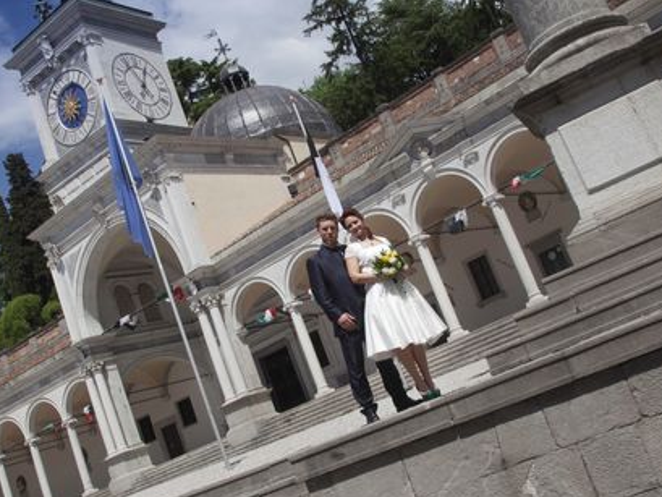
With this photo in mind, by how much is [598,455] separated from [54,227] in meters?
28.0

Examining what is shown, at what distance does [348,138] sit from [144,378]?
580 inches

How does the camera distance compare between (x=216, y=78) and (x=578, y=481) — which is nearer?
(x=578, y=481)

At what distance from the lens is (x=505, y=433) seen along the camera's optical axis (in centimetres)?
455

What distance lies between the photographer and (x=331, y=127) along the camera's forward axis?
1402 inches

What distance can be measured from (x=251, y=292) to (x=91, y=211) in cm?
788

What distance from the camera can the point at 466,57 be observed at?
853 inches

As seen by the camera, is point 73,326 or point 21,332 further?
point 21,332

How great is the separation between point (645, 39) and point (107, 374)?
80.6 ft

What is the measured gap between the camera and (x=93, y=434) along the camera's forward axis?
33.9 metres

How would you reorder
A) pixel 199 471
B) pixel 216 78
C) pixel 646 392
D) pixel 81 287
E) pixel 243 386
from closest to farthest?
pixel 646 392 < pixel 199 471 < pixel 243 386 < pixel 81 287 < pixel 216 78

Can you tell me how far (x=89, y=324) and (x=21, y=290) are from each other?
77.8 ft

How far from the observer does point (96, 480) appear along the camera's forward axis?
3425 centimetres

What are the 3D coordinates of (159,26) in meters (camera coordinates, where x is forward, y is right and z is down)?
(35.20, -8.20, -10.55)

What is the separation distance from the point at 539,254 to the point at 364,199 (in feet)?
19.5

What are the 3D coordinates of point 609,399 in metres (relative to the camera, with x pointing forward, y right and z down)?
(4.34, 1.62, 0.88)

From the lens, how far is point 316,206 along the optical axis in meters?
22.4

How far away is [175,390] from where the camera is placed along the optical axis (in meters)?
32.0

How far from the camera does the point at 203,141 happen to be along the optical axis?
2662 centimetres

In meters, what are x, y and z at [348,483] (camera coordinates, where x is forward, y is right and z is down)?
(4.86, 0.12, 1.57)

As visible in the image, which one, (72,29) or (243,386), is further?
(72,29)

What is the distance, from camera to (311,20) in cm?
4355

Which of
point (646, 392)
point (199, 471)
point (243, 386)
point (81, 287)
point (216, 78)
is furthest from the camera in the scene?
point (216, 78)
